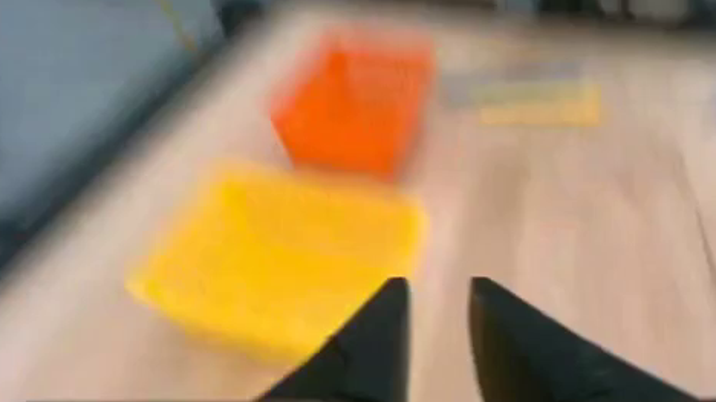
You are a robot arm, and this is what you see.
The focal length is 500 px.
Tell me how far the end effector's fingertips are from the yellow basket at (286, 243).
Options: 276 millimeters | 496 millimeters
276 millimeters

Approach-axis distance from fingertips to the orange tray at (337, 135), please.
Options: 181 millimeters | 300 millimeters
300 millimeters

Tell me the sideways distance I'd have to cover to line up with the orange tray at (337, 135).
Options: 59 millimeters left | 59 millimeters right
59 millimeters left

